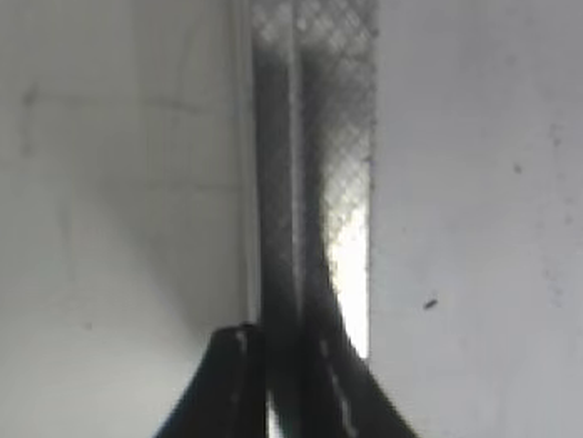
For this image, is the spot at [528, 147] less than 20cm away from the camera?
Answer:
yes
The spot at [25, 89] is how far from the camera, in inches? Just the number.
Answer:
3.8
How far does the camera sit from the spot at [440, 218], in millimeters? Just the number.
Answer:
110
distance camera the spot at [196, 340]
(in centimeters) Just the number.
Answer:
12.3
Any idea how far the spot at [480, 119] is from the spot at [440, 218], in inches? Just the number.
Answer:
0.6
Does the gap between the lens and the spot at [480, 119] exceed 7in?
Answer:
no
